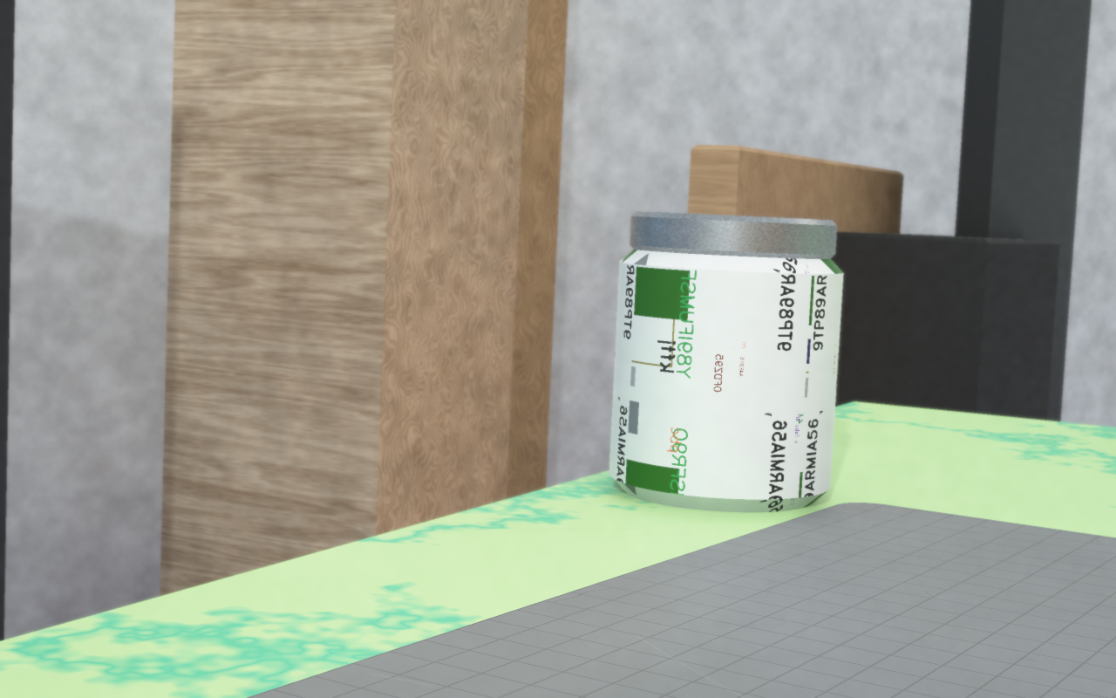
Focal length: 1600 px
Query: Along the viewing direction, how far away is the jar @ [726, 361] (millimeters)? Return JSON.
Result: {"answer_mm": 585}
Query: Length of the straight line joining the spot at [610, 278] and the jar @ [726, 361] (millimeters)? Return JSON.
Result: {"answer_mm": 2544}
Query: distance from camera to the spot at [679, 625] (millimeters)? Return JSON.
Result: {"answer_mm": 424}
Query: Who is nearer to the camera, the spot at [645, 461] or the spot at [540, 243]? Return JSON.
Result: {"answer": "spot at [645, 461]"}
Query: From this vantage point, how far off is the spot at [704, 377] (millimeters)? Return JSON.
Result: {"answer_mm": 587}
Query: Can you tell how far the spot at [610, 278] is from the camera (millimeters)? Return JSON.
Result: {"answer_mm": 3125}
